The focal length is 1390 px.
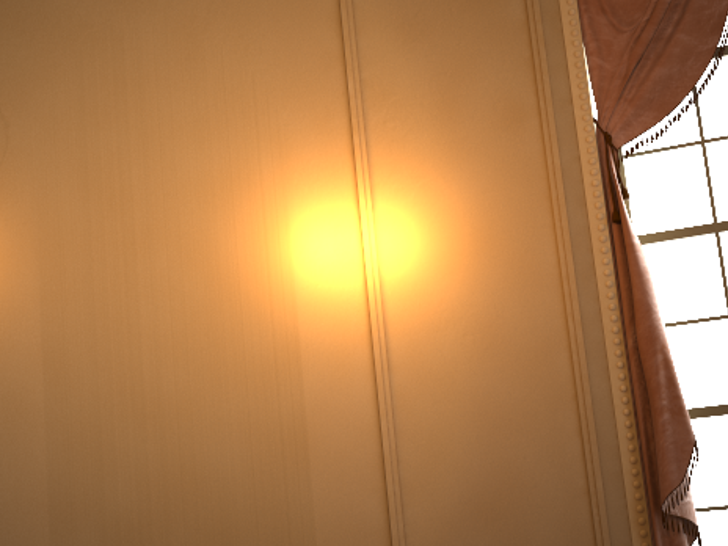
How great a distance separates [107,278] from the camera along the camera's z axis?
14.9ft

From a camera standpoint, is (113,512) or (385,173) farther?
(385,173)

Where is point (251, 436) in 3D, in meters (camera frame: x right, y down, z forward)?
(-0.37, 0.53, 4.56)

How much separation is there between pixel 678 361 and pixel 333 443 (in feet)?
4.03

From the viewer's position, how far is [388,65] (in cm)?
487

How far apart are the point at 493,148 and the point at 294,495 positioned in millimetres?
1361

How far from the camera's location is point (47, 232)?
4507 millimetres

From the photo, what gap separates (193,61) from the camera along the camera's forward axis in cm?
479

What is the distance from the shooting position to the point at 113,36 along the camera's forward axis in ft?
15.5

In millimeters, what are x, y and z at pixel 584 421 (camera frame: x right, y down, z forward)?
(719, 483, 4587)

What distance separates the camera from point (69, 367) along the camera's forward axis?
4.44 meters

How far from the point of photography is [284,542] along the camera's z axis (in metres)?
4.50

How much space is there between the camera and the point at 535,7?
4.86 meters

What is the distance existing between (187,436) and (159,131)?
3.41 ft

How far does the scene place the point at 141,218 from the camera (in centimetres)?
463

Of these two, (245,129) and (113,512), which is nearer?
(113,512)

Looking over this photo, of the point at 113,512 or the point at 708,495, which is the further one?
the point at 708,495

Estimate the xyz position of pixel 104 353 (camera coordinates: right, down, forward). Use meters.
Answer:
(-0.84, 0.26, 4.49)

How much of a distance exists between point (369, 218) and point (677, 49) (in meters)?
1.19

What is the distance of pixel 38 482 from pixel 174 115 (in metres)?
1.31

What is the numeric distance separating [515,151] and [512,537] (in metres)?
1.30
